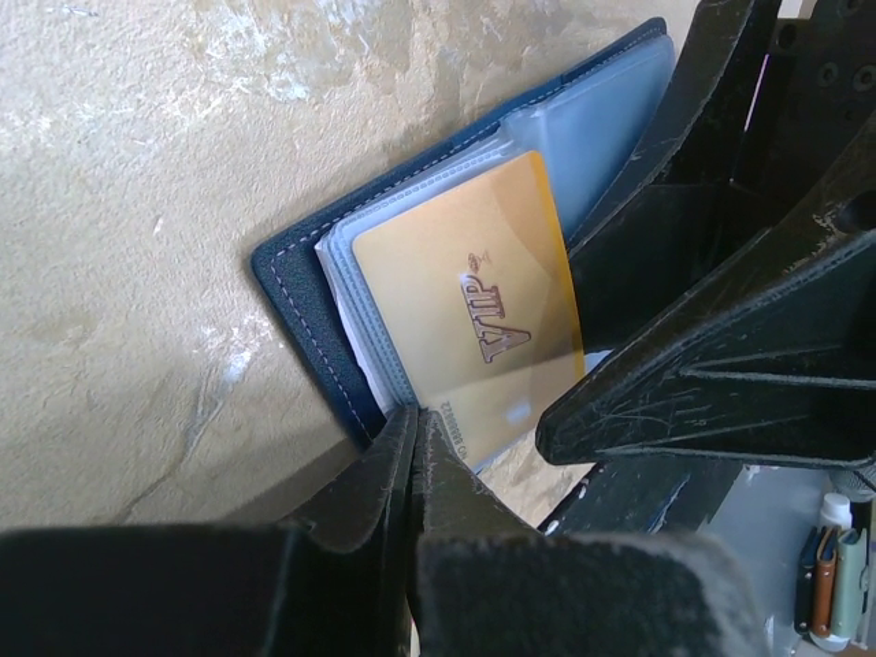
Prompt: Can you say whether moving the gripper left would take it toward the yellow card?
Response: No.

Prompt: Moving the yellow card horizontally to reach the card holder @ x=288, y=270: right or left?
Response: Left.

Prompt: Would the gripper's fingertips stop short of the yellow card on a forward move of 0.04 m?
Response: No.

